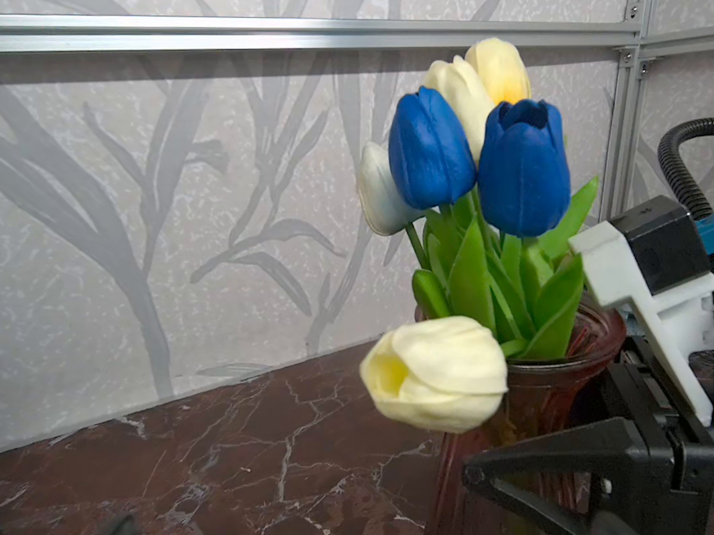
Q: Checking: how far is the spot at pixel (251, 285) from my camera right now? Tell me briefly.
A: About 24.1 in from the camera.
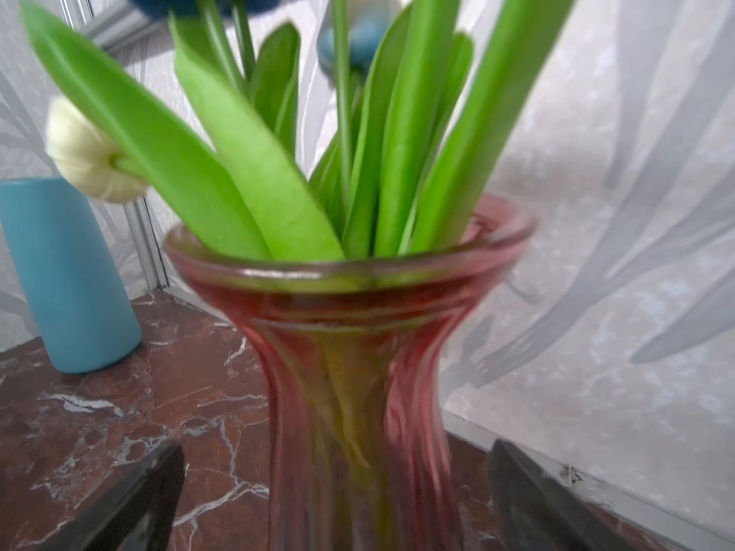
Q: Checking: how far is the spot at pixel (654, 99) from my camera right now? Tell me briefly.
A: About 7.7 in from the camera.
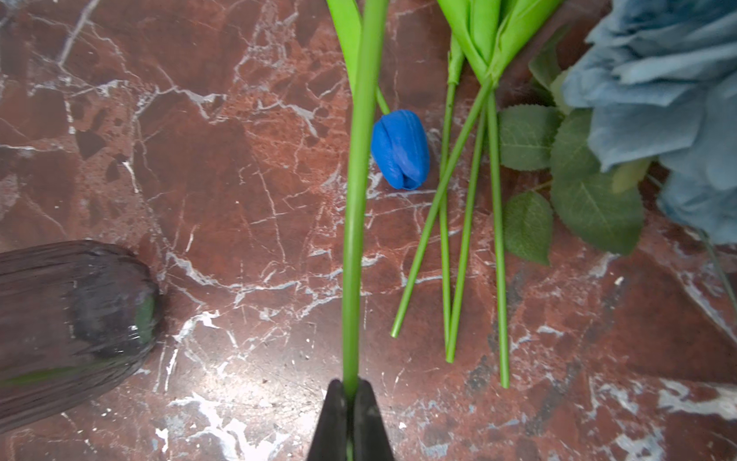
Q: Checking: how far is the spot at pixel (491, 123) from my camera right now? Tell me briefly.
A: About 7.1 in from the camera.
